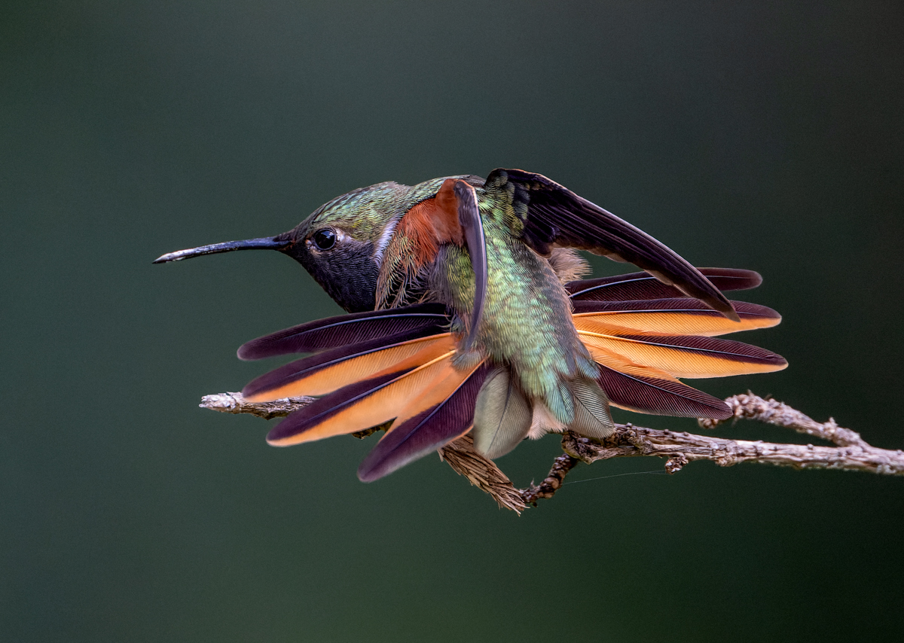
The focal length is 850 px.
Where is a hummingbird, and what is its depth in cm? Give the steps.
Position in the image: (493, 318)
Endpoints: (159, 259), (778, 318)
Span in the image = √((778 - 159)² + (318 - 259)²) = 622 px
True span ≈ 7.4 cm
Distance from the camera = focal length · true span / span in the image = 850 · 7.4 / 622 = 10.1 cm
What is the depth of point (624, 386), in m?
0.104
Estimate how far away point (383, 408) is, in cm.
9.4
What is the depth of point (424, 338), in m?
0.101
